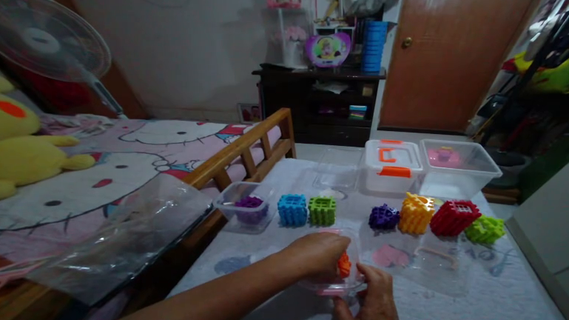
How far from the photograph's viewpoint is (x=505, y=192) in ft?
3.821

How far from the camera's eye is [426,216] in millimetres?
390

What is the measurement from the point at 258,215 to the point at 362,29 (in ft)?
5.944

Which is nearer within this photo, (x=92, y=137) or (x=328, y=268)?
(x=328, y=268)

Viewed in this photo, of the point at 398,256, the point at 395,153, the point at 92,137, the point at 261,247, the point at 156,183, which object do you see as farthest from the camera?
the point at 92,137

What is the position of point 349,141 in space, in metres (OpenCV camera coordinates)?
(0.542, -0.210, 1.914)

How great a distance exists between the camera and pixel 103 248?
38.6 cm

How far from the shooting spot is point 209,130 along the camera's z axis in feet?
4.149

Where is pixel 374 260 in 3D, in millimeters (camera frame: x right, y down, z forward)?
(161, 244, 369)

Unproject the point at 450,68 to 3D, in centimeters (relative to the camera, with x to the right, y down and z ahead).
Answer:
(140.2, -103.5, 191.5)

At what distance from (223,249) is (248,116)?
2.353 meters

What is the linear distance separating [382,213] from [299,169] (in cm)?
33.6

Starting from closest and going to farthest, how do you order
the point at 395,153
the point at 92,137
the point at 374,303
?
the point at 374,303 < the point at 395,153 < the point at 92,137

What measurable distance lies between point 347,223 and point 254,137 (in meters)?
0.525

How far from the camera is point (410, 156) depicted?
1.821ft

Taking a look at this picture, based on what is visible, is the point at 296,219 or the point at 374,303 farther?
the point at 296,219

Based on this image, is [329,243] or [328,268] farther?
[329,243]

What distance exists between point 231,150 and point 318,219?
0.378m

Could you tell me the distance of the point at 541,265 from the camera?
68.4 centimetres

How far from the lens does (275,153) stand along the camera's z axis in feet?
3.459

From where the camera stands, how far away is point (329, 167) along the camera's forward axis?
0.700 meters

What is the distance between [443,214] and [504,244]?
161 mm

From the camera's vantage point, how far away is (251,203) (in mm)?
496
